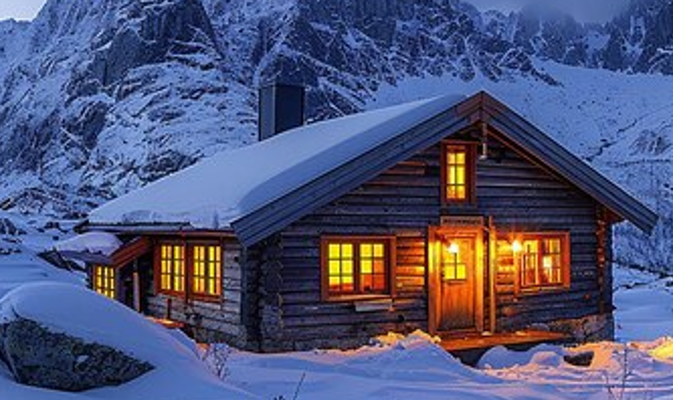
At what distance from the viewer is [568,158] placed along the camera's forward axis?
15.9m

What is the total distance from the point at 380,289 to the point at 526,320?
134 inches

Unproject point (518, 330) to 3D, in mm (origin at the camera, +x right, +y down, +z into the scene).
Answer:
(3729, 2672, 15832)

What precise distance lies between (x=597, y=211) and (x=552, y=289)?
86.7 inches

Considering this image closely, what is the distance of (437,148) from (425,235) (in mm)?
1721

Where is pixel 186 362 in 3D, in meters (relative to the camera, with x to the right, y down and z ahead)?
(-1.66, 1.83, 9.08)

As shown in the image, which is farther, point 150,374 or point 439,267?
point 439,267

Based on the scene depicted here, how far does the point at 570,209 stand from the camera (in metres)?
16.7

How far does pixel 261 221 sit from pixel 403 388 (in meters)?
3.91

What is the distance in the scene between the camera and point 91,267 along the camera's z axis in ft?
66.9

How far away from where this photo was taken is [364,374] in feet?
38.8

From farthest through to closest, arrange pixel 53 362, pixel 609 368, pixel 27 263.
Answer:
1. pixel 27 263
2. pixel 609 368
3. pixel 53 362

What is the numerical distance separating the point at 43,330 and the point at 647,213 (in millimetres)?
12950

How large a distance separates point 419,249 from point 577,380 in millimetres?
4157

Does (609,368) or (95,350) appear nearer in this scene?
(95,350)

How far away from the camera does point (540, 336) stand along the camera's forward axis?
50.4ft

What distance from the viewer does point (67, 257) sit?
59.0 ft

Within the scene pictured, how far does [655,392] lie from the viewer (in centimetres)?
1054

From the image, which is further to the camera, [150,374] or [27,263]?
[27,263]

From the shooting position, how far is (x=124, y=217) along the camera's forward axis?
1757 centimetres

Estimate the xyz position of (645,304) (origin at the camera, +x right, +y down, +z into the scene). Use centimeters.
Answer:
(1123, 379, 2765)

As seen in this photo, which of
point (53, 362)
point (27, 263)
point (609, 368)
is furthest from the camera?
point (27, 263)

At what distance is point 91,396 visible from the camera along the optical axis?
8087mm
